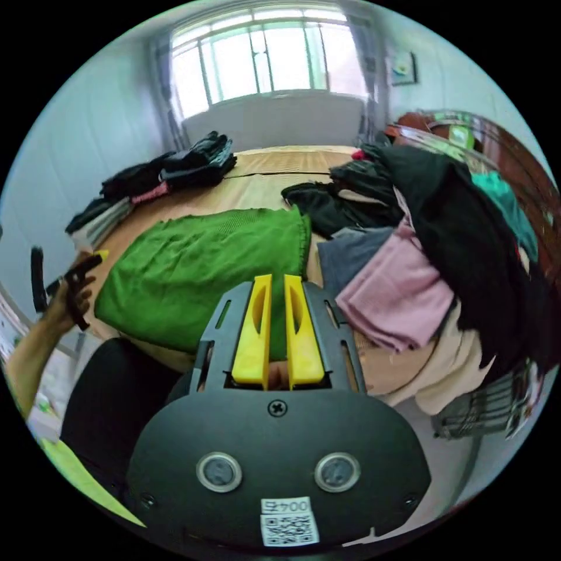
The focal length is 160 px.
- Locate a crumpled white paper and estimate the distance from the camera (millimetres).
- I can't answer that: there isn't a crumpled white paper in the photo.
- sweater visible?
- yes
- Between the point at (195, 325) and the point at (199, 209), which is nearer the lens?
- The point at (195, 325) is closest.
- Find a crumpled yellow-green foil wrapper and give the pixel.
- I don't see a crumpled yellow-green foil wrapper.
